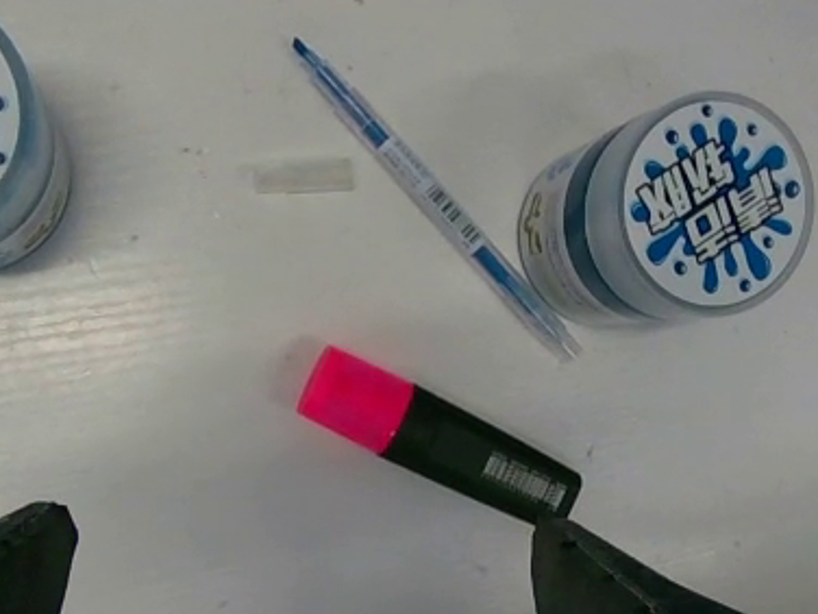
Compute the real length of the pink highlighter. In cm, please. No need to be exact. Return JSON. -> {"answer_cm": 10}
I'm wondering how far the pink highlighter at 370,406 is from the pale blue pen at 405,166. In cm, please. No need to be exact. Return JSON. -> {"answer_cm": 8}
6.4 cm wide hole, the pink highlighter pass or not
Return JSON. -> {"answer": true}
